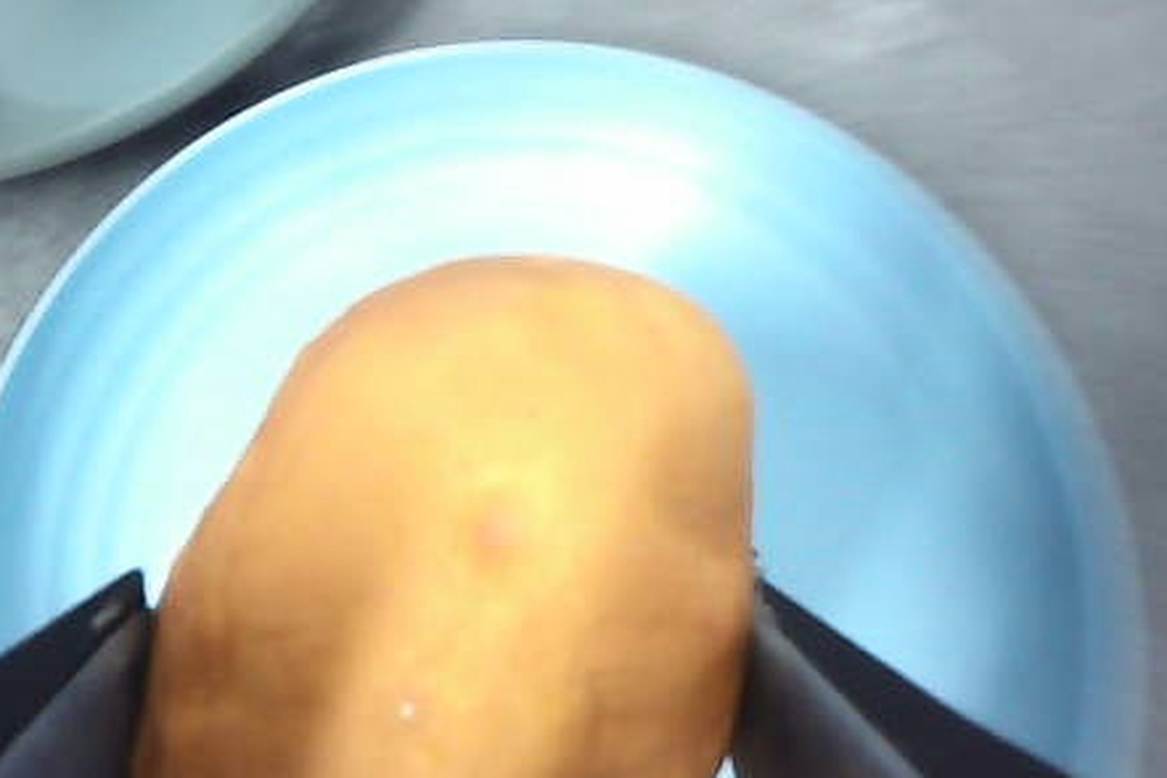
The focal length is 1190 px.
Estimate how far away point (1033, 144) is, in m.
0.24
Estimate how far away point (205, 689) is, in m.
0.10
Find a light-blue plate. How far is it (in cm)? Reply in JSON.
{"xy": [935, 488], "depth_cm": 22.1}
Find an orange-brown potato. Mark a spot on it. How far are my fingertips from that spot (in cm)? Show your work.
Where the fingertips would meet: at (435, 602), depth ≈ 13.4 cm
Orange-brown potato: at (448, 665), depth ≈ 9.4 cm
Ahead = object depth - fingertip depth = 9.4 - 13.4 = -4.0 cm
Right of the fingertips ≈ 0.1 cm
Down from the fingertips ≈ -0.3 cm
Straight-line distance = √(ahead² + right² + down²) = √((-4.0)² + 0.1² + (-0.3)²) = 4.0 cm
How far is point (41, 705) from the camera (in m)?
0.10
